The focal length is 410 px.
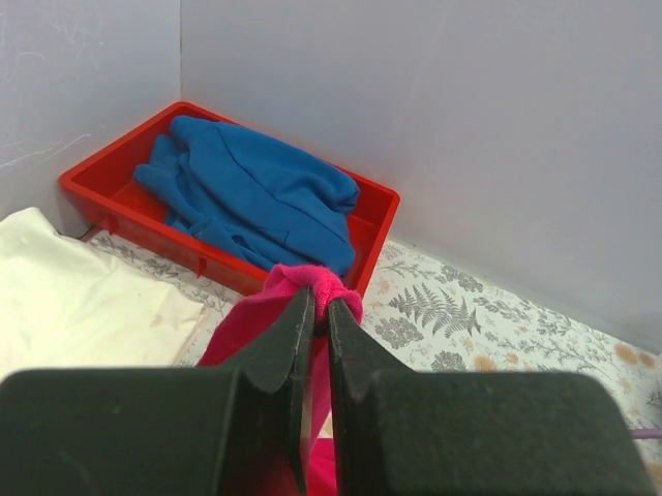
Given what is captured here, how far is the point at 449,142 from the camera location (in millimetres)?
620

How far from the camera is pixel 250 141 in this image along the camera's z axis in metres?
0.671

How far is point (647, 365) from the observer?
0.680 metres

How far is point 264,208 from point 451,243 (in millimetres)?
349

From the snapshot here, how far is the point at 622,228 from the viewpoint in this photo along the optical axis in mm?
611

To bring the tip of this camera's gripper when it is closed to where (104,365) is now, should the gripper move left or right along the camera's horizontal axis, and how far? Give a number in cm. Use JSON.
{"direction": "left", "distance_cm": 22.8}

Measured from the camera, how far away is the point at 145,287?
0.488 metres

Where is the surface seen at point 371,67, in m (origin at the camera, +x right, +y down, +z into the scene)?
(0.071, -0.268, 0.588)

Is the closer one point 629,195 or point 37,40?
point 37,40

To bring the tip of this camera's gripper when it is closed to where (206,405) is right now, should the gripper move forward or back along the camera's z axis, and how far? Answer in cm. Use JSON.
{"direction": "back", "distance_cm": 11.4}

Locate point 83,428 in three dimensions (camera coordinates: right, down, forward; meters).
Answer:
(-0.018, 0.014, 0.031)

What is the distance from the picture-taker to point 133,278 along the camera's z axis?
1.606 feet

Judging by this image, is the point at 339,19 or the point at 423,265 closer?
the point at 339,19

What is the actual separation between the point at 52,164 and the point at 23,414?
59.4 centimetres

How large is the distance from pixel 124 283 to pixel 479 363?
0.499m

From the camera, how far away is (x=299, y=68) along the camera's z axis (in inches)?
24.57

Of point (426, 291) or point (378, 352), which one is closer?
point (378, 352)

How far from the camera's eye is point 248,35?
2.021 feet

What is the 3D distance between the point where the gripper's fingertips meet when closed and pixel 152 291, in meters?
0.398

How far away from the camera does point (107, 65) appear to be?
0.528m

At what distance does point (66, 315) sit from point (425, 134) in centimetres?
53.8

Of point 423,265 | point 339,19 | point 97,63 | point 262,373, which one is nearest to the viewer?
point 262,373

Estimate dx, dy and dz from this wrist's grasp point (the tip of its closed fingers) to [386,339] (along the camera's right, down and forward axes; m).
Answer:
(0.093, 0.109, 0.437)

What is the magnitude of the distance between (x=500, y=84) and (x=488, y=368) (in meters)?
0.403

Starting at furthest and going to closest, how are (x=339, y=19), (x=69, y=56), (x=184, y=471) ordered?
(x=339, y=19), (x=69, y=56), (x=184, y=471)

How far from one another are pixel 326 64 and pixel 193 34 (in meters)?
0.223

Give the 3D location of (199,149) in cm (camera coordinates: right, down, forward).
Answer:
(-18.9, -15.7, 61.9)
